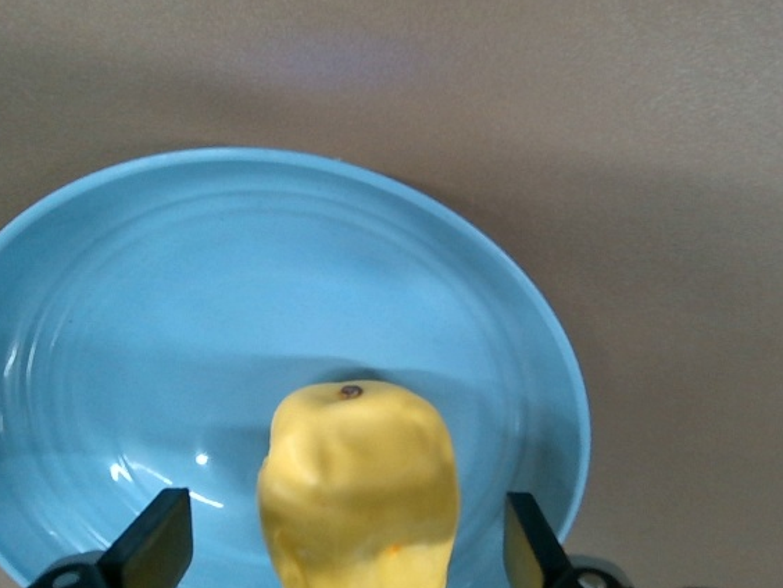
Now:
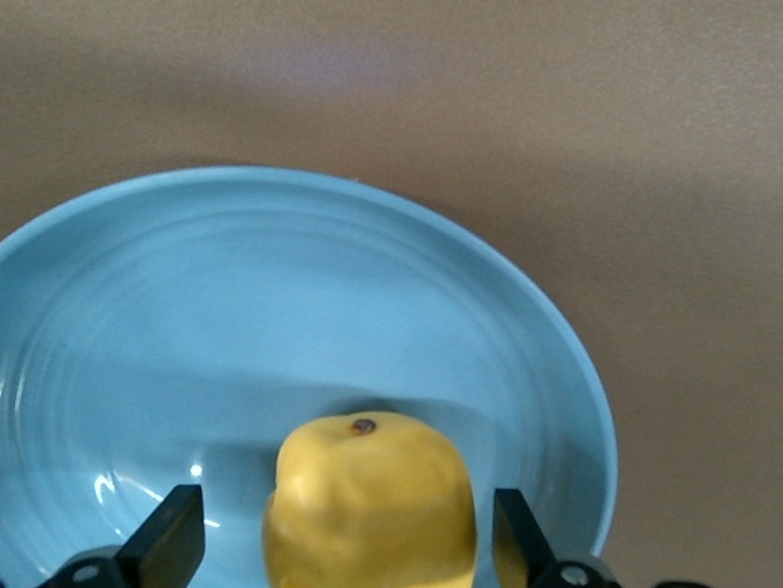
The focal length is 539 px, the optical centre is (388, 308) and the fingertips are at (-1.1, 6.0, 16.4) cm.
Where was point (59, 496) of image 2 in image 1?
[73, 478]
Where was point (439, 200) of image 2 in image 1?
[422, 180]
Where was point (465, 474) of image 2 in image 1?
[447, 436]
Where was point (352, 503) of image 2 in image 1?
[339, 461]
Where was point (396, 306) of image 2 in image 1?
[383, 281]
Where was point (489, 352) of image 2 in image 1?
[471, 326]
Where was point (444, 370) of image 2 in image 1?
[430, 343]
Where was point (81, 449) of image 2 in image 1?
[91, 432]
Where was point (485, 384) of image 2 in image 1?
[468, 356]
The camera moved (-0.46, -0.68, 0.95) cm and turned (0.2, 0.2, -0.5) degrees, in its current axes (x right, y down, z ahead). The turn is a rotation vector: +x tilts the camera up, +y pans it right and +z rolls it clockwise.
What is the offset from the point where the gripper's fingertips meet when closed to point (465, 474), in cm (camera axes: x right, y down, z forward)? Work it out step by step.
In image 1: (447, 436)
Lens distortion: small
With the camera's turn undone = (447, 436) rotated by (-0.2, -0.2, 0.5) degrees = (444, 438)
Parallax in y = 438 − 474 = -36 px
Pixels from centre = 438 − 308 = 130 px
Depth = (focal length × move down − pixels from centre × move ahead) / parallax = (539 × (-0.68) − 130 × 0.95) / (-36) = (-366.52 − 123.5) / (-36) = -490.02 / (-36) = 13.6 cm
Right of the camera = (x − centre x) × depth / focal length = (465 − 388) × 13.6 / 539 = 1.9 cm
Down from the camera = (y − centre y) × depth / focal length = (474 − 308) × 13.6 / 539 = 4.2 cm
From the fingertips = (right, down, depth) − fingertips = (1.9, 4.2, 13.6) − (-1.1, 6.0, 16.4) = (3.0, -1.8, -2.8) cm
Between the fingers? no
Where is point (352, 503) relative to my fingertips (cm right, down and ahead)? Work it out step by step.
In image 1: (339, 461)
Lens distortion: small
With the camera's turn undone = (339, 461) rotated by (-0.2, -0.2, 0.5) degrees = (336, 463)
Parallax in y = 463 − 503 = -40 px
Pixels from centre = 463 − 308 = 155 px
Depth = (focal length × move down − pixels from centre × move ahead) / parallax = (539 × (-0.68) − 155 × 0.95) / (-40) = (-366.52 − 147.25) / (-40) = -513.77 / (-40) = 12.8 cm
Right of the camera = (x − centre x) × depth / focal length = (352 − 388) × 12.8 / 539 = -0.9 cm
Down from the camera = (y − centre y) × depth / focal length = (503 − 308) × 12.8 / 539 = 4.6 cm
From the fingertips = (right, down, depth) − fingertips = (-0.9, 4.6, 12.8) − (-1.1, 6.0, 16.4) = (0.2, -1.4, -3.6) cm
Between the fingers? maybe
